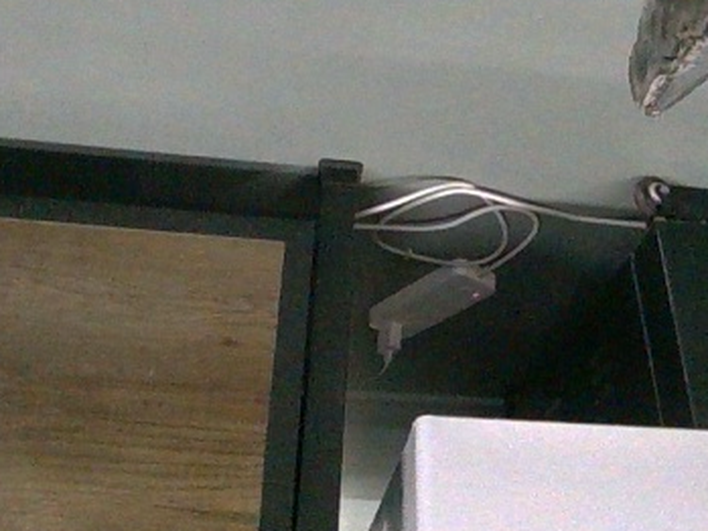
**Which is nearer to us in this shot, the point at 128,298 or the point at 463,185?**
the point at 128,298

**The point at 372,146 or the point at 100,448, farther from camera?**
the point at 372,146

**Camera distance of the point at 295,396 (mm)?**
806 mm

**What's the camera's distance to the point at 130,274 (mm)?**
869 mm

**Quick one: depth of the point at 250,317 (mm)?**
856 mm

